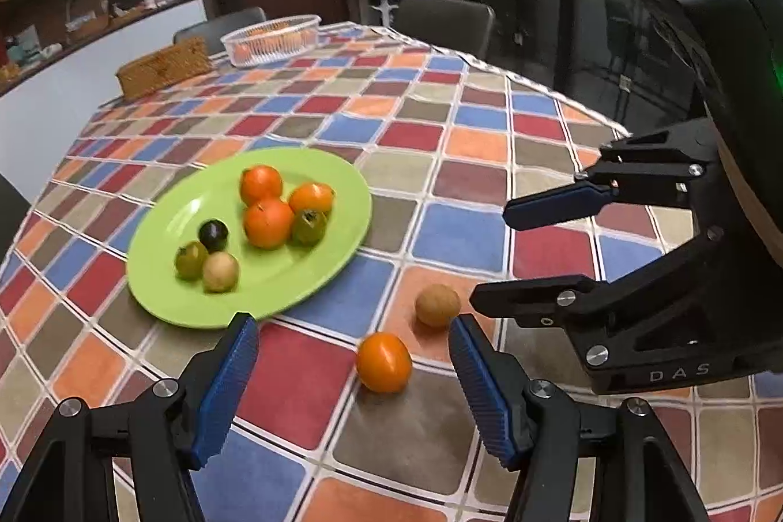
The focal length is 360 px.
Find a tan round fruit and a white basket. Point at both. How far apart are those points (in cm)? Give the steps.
Tan round fruit: pixel (436, 305), depth ≈ 20.1 cm
White basket: pixel (270, 38), depth ≈ 75.4 cm
Difference in the image plane ≈ 56.1 cm
Depth difference = 75.4 - 20.1 = 55.3 cm
Straight-line distance = sqrt(difference in the image plane^2 + depth difference^2) = sqrt(56.1^2 + 55.3^2) = 78.8 cm
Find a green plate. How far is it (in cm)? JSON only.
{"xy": [172, 298], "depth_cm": 23.3}
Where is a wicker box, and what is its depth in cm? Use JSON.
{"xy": [165, 74], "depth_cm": 76.2}
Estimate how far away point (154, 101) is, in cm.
71.3
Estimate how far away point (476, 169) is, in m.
0.33
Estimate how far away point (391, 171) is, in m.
0.35
